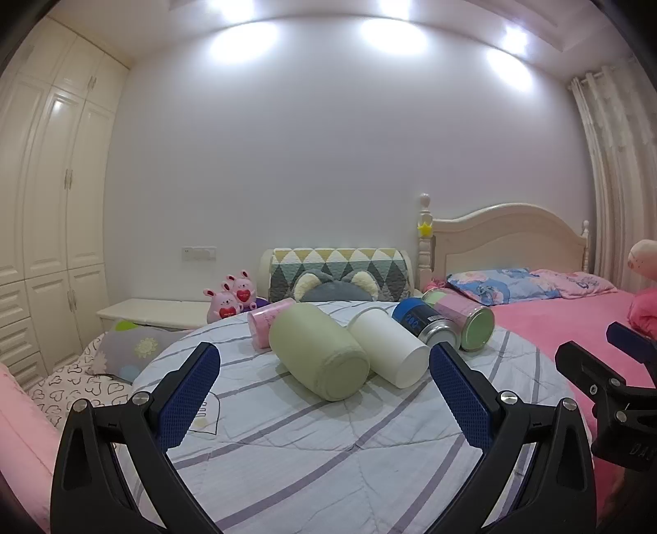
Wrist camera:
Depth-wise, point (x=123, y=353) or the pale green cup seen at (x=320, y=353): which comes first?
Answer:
Going with the pale green cup seen at (x=320, y=353).
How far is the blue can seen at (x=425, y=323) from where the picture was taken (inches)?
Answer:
That's 10.8 in.
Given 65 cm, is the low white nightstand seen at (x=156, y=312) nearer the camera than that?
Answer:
no
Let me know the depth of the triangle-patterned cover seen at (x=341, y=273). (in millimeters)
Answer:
It's 1165 mm away.
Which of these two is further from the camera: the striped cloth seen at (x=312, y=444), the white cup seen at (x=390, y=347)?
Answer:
It would be the white cup.
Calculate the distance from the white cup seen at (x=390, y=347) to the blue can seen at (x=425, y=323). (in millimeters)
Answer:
I'd say 67 mm.
